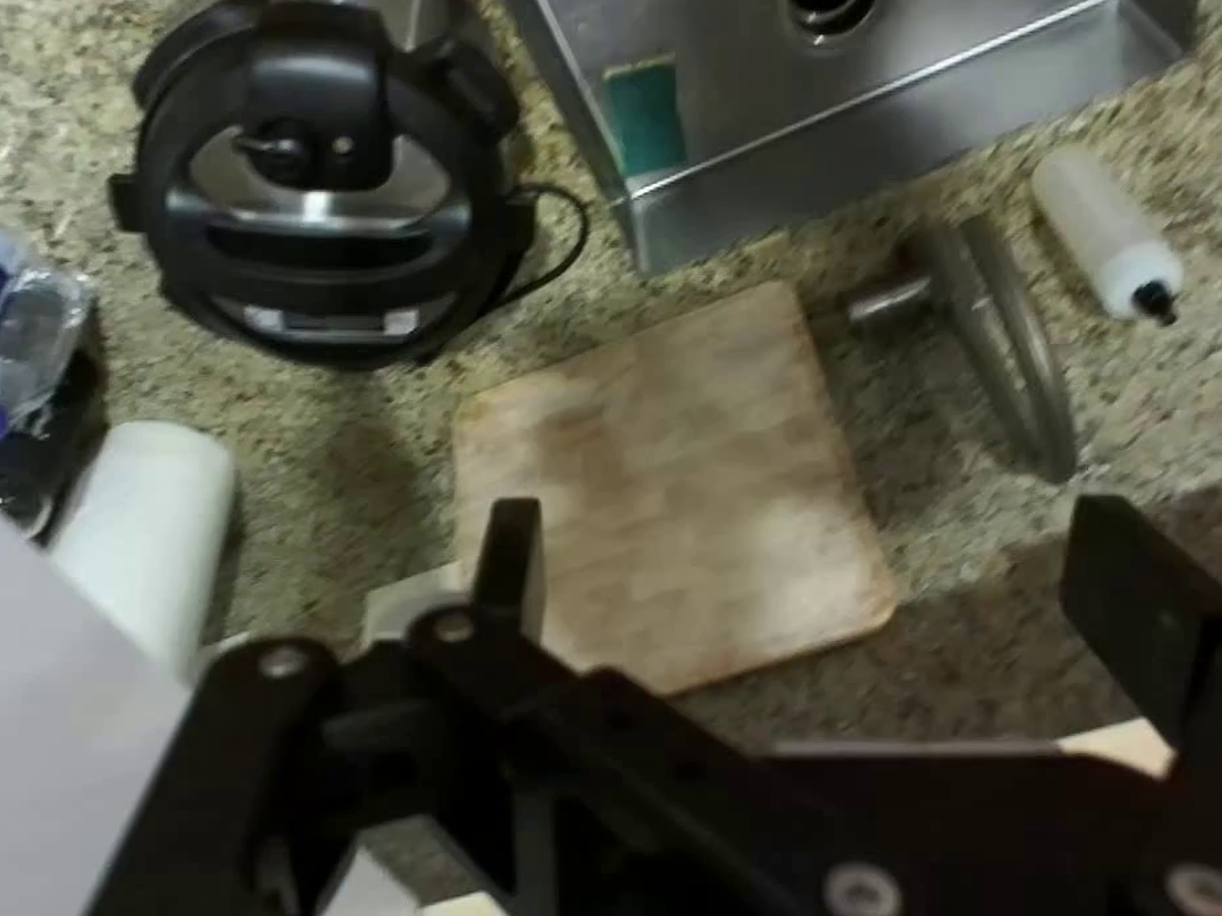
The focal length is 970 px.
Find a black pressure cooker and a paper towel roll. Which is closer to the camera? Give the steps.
Black pressure cooker: at (317, 187), depth ≈ 56.3 cm
Paper towel roll: at (152, 512), depth ≈ 96.7 cm
Comparison: 56.3 < 96.7
Answer: black pressure cooker
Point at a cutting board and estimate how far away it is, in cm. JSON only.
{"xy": [663, 465], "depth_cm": 91.1}
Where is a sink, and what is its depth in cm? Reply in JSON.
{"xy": [780, 187], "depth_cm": 98.1}
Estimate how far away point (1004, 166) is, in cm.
91.6
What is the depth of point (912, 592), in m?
0.803
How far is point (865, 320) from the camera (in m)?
0.940
